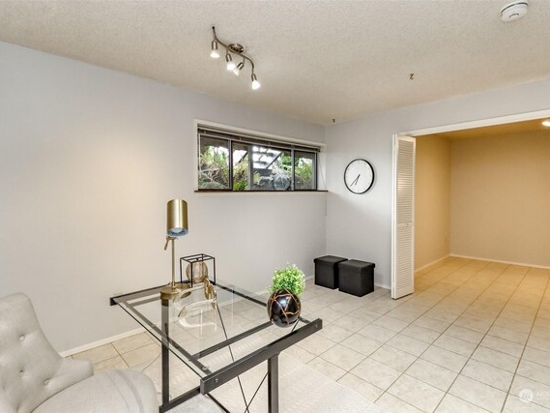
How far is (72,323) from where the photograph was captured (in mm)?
2589

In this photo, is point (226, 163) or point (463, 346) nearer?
point (463, 346)

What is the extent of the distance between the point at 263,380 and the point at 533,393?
1863mm

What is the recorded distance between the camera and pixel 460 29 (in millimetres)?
2009

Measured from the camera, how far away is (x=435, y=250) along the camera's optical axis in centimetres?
575

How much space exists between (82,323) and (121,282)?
1.42 feet

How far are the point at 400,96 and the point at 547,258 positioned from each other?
4444mm

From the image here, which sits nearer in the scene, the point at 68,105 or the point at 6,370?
the point at 6,370

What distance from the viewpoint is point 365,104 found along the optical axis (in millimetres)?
3800

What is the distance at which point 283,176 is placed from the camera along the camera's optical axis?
14.6ft

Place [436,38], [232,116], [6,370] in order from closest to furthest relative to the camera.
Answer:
[6,370]
[436,38]
[232,116]

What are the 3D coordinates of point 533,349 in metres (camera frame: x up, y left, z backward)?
(-1.26, -2.27, -2.54)

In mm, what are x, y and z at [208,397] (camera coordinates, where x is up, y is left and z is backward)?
(-1311, 457, -2044)

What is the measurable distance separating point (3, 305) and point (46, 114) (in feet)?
5.41

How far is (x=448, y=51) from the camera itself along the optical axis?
2.34 metres

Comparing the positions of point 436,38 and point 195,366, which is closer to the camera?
point 195,366

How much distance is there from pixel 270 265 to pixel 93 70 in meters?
2.96

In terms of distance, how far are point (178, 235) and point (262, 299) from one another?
0.74 m

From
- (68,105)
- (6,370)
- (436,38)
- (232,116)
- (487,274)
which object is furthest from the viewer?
(487,274)

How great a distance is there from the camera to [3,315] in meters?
1.43

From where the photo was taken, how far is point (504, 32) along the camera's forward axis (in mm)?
2040

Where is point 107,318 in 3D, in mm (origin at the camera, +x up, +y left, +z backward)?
(-1040, 1549, -2776)

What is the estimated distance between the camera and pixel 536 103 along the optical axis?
2926mm
